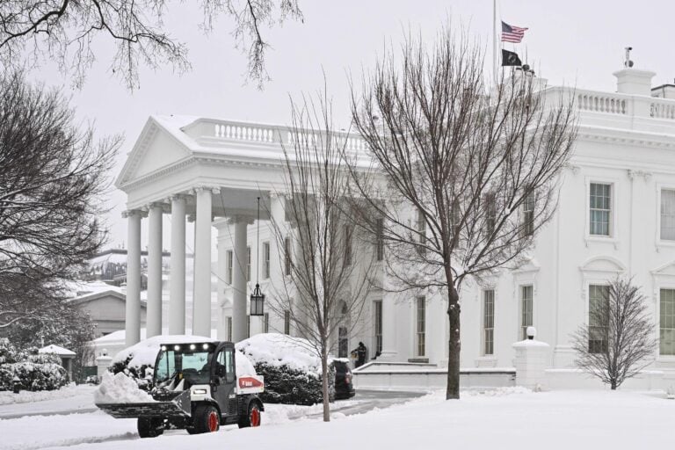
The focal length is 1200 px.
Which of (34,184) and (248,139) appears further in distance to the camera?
(248,139)

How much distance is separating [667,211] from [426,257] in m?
12.1

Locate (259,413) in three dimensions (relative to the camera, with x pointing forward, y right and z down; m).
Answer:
(24.41, -1.58, 3.84)

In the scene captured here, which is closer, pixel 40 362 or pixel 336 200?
pixel 336 200

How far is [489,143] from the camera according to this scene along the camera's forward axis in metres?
27.4

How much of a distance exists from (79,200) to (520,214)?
49.4 ft

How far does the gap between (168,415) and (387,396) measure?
16281 millimetres

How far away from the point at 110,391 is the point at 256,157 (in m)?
26.7

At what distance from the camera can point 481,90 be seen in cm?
2781

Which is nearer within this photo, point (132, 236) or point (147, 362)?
point (147, 362)

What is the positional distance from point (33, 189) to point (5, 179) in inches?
62.4

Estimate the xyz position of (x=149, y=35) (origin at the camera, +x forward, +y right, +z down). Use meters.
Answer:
(13.32, -2.08, -2.10)

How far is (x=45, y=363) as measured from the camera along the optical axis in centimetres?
4422

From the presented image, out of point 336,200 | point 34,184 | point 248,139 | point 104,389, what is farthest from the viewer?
point 248,139

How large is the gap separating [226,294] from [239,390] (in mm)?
43056

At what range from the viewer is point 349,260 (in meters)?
27.1

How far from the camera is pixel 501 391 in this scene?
3203 cm

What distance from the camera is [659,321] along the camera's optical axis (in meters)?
41.2

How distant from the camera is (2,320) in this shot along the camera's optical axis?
5597 cm

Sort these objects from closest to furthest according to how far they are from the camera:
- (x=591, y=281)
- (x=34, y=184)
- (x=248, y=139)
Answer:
1. (x=34, y=184)
2. (x=591, y=281)
3. (x=248, y=139)

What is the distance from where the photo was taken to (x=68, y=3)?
13.1 m

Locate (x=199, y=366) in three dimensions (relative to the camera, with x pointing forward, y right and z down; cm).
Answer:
(2338, -270, 275)

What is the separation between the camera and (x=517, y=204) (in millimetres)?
27656
